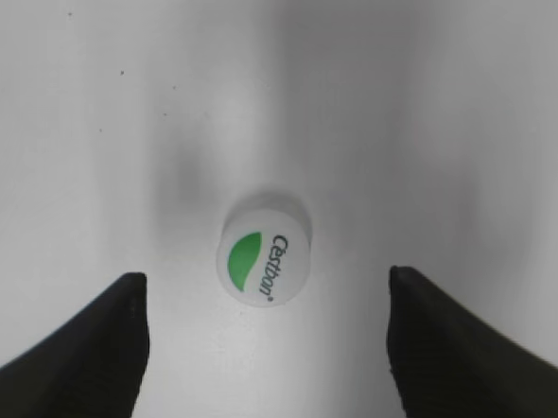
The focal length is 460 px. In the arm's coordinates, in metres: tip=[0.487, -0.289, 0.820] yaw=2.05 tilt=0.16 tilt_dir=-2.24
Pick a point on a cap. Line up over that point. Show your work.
Cap: at (262, 257)
Where the gripper would land: (272, 263)
Gap right in the image ≈ -0.004 m
Gap up in the image ≈ 0.002 m
Image right, in the arm's axes = (cos(yaw), sin(yaw)) = (cos(2.05), sin(2.05)) = (-0.461, 0.887)
Image up, in the arm's axes = (-sin(yaw), cos(yaw)) = (-0.887, -0.461)
Move = gap right * image right + gap up * image up = -0.004 * (-0.461, 0.887) + 0.002 * (-0.887, -0.461) = (0.000, -0.004) m
New position = tip + move = (0.487, -0.289) + (0.000, -0.004) = (0.487, -0.293) m
Distance to move = sqrt(0.000^2 + (-0.004)^2) = 0.004 m
Lined up before the move (within 0.02 m)? 0.004 < 0.02, so yes
